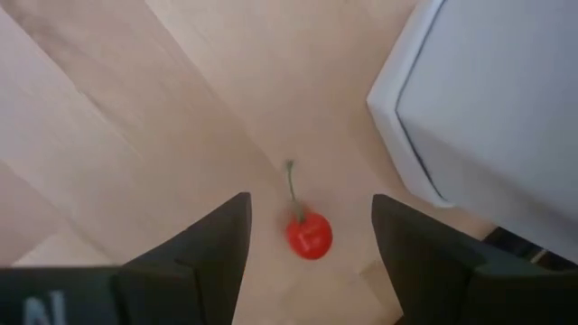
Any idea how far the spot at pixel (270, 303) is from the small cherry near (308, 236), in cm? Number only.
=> 5.4
